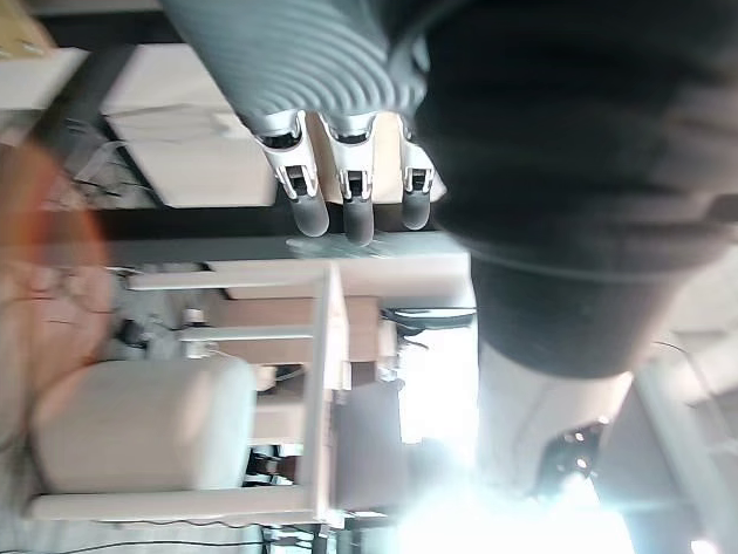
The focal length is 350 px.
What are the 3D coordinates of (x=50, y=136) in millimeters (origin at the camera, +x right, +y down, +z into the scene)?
(-201, -89, 234)

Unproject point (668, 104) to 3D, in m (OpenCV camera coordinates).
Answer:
(0.033, -0.019, 0.039)

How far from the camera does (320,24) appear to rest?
0.197 feet

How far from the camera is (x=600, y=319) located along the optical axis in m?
0.047

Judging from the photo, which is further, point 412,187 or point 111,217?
point 111,217

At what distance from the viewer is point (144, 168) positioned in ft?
3.842

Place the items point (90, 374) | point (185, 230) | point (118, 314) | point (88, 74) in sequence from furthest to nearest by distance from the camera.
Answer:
1. point (118, 314)
2. point (90, 374)
3. point (88, 74)
4. point (185, 230)

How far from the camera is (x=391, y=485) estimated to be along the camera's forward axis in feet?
2.855

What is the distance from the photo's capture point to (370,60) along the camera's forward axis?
64 mm

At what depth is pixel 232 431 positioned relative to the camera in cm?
95.4

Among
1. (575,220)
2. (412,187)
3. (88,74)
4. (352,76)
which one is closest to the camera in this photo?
(575,220)

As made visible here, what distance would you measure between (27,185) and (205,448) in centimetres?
78.1

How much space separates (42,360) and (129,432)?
0.958 ft

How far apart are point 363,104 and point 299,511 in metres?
0.878

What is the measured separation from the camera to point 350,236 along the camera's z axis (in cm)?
15.7

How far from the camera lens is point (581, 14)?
3.9 centimetres

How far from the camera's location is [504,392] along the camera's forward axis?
6.1cm

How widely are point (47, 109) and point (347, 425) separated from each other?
3.128 feet

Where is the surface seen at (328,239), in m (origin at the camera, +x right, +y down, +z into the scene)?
(-0.019, -0.018, 0.173)

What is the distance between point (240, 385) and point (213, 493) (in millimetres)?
294

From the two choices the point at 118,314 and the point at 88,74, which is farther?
the point at 118,314

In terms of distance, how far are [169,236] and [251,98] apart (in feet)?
0.393

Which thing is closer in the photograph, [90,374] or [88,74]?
[88,74]
